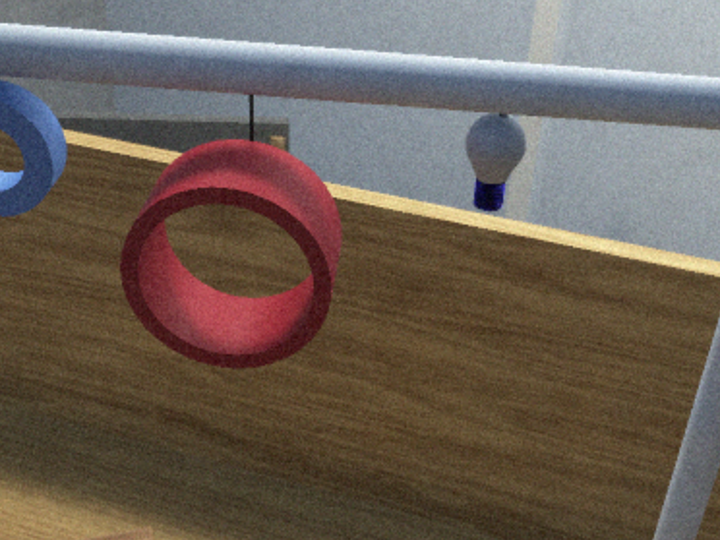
real distance the point at 587,105 to the bulb at pixel 494,157: 45 millimetres
the bulb at pixel 494,157 z-depth: 437 millimetres
the point at 587,105 camera range: 425 millimetres
closer to viewer the point at 188,390 vs the point at 122,270: the point at 122,270
distance between the point at 122,270 and the point at 188,390: 436 millimetres
the point at 701,182 → the point at 707,539 length: 1748 millimetres
